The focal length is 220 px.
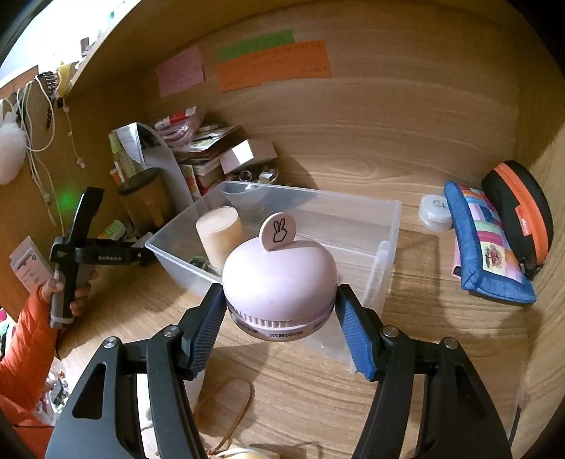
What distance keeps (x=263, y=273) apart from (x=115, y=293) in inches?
12.60

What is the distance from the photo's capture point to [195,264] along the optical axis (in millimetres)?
276

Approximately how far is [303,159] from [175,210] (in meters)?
0.263

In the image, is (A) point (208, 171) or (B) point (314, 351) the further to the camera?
(A) point (208, 171)

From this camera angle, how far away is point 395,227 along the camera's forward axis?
0.595 feet

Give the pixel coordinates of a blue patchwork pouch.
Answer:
(491, 247)

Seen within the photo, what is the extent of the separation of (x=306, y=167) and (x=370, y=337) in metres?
0.340

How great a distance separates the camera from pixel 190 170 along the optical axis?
0.334 meters

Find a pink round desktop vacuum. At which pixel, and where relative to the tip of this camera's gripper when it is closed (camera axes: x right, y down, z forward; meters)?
(279,279), offset (-0.001, -0.017, -0.037)

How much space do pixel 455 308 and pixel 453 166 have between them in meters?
0.216

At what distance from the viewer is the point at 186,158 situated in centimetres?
32.7

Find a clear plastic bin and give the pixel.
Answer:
(353,226)

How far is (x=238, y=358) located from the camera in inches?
7.20

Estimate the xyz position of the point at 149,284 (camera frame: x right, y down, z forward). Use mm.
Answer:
(-192, 73, 276)

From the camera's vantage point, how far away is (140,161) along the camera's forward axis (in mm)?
281

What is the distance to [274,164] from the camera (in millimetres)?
392

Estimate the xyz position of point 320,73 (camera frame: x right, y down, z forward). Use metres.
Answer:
(0.061, -0.241, 0.256)

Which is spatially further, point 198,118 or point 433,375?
point 198,118

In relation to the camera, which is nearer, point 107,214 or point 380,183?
point 380,183

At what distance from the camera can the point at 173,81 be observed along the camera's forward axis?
34.5 cm
